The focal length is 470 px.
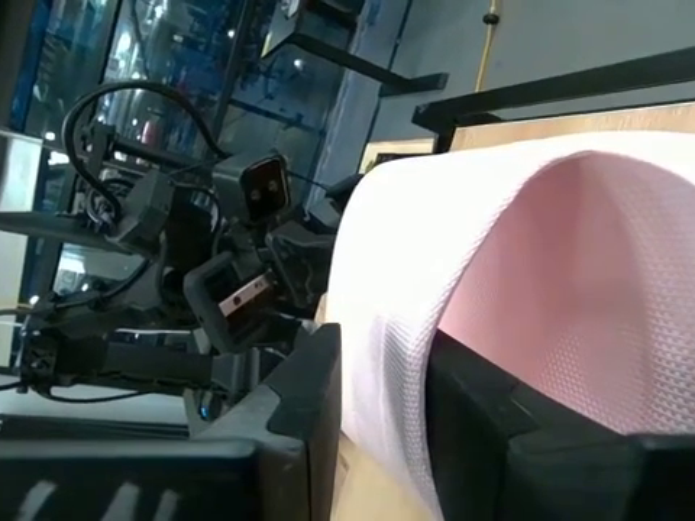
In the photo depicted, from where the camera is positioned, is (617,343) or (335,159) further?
(335,159)

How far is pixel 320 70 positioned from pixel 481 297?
3.733 m

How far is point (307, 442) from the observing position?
0.057m

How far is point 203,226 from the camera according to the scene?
380 mm

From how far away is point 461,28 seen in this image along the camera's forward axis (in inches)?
92.11

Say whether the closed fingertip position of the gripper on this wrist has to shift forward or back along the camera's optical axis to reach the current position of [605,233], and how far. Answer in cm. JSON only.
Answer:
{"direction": "forward", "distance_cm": 2.1}

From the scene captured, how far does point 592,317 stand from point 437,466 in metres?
0.083

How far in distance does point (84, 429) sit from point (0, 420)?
529 millimetres

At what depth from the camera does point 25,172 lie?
9.990 ft

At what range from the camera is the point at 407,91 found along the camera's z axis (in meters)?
2.740

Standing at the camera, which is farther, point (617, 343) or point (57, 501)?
point (617, 343)

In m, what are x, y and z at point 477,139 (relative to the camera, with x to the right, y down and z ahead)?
(0.081, -0.076, 0.296)

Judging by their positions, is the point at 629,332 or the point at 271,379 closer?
the point at 271,379

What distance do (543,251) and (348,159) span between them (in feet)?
10.449

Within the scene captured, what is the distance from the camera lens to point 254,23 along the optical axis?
11.083ft

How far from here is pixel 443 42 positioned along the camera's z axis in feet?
8.120

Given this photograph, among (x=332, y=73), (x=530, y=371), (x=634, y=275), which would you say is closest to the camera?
(x=634, y=275)

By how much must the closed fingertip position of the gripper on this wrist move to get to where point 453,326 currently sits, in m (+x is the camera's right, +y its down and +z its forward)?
(0.026, 0.002, 0.043)

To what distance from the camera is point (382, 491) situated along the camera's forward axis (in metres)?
0.301

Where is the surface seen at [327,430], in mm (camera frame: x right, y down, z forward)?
(-3, 27, 74)

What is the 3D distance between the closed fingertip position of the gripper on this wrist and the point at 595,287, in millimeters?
73

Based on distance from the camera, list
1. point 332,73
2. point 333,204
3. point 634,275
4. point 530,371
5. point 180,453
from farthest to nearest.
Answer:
point 332,73 > point 333,204 > point 530,371 > point 634,275 > point 180,453

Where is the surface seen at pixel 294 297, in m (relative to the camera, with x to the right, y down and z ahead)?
(-0.038, 0.026, 0.334)

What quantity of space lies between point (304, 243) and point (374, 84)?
309.8cm

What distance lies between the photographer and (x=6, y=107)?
292.7 centimetres

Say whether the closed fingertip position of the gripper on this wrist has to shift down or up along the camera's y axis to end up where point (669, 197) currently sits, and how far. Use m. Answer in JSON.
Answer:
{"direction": "up", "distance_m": 0.034}

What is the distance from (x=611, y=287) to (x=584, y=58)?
5.675 feet
